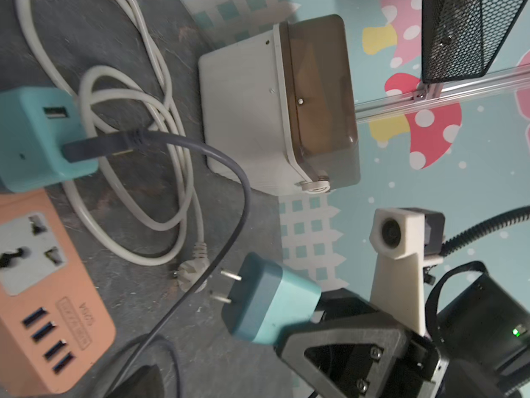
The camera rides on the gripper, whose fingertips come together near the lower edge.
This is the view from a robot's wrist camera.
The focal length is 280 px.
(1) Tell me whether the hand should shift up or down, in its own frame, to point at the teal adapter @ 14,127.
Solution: For pointing at the teal adapter @ 14,127, the required vertical shift in the gripper frame is up.
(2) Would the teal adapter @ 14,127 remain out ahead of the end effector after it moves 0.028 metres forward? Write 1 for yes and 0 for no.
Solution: 1
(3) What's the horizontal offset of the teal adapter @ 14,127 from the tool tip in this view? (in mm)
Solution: Roughly 126 millimetres to the left for the teal adapter @ 14,127.
